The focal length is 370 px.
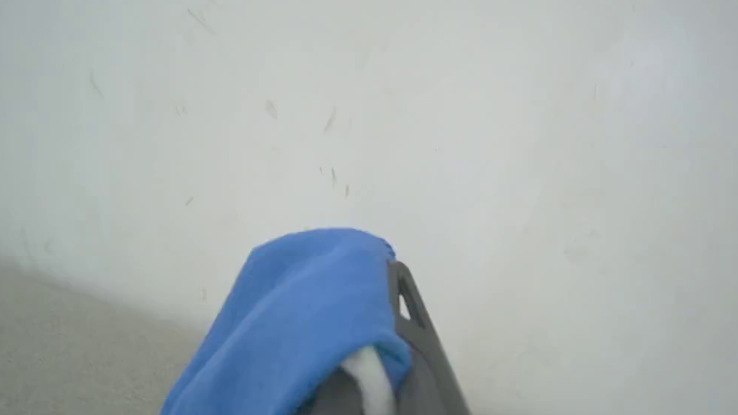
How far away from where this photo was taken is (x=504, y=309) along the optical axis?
1.330ft

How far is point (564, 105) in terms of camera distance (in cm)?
34.2

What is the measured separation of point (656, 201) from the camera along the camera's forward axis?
345 mm

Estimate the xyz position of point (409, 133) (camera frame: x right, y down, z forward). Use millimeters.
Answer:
(41, -73, 377)

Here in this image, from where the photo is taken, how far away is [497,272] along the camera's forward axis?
396 millimetres

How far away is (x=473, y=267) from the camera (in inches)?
15.74

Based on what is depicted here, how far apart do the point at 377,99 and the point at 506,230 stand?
0.613ft

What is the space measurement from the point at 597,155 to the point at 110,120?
1.712ft

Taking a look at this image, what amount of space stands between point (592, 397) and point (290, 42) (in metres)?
0.524

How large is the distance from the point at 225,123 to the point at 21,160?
301mm

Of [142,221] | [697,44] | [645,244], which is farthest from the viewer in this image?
[142,221]

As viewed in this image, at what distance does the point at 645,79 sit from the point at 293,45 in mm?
322

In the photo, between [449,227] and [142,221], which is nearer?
[449,227]

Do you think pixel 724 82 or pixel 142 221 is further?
pixel 142 221

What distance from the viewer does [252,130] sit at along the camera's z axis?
16.09 inches

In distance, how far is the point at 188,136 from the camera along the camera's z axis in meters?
0.426

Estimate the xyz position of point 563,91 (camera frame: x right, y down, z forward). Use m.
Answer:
(0.177, -0.105, 0.339)

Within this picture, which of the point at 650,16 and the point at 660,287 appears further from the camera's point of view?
the point at 660,287

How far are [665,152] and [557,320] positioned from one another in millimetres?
199

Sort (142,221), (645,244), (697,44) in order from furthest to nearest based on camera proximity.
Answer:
1. (142,221)
2. (645,244)
3. (697,44)

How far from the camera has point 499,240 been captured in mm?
386

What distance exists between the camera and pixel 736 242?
1.108 feet

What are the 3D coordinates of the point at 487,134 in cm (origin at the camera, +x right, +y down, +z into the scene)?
(11.5, -7.0, 36.2)
